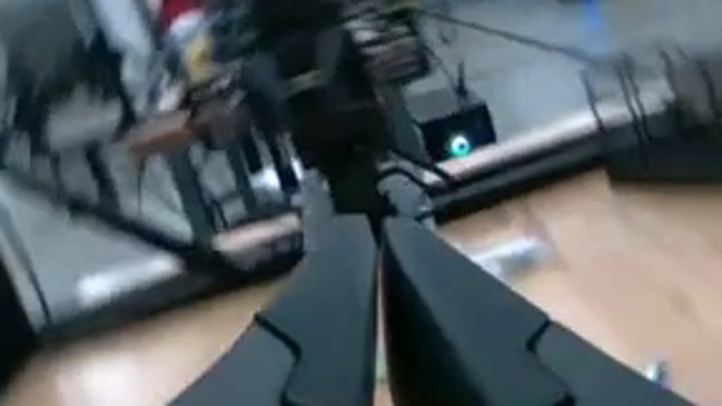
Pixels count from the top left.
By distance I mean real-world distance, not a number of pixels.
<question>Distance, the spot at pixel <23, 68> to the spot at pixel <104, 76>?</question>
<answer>approx. 0.7 feet</answer>
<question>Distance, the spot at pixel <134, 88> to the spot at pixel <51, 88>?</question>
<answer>approx. 0.7 feet</answer>
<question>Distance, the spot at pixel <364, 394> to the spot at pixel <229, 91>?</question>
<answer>approx. 1.8 feet</answer>
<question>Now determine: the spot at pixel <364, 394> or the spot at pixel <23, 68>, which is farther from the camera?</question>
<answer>the spot at pixel <23, 68></answer>
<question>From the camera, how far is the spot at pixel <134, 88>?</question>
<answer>approx. 7.4 feet</answer>
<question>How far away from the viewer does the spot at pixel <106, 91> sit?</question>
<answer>approx. 7.3 feet</answer>
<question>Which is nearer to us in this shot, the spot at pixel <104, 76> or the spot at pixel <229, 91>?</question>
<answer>the spot at pixel <229, 91></answer>
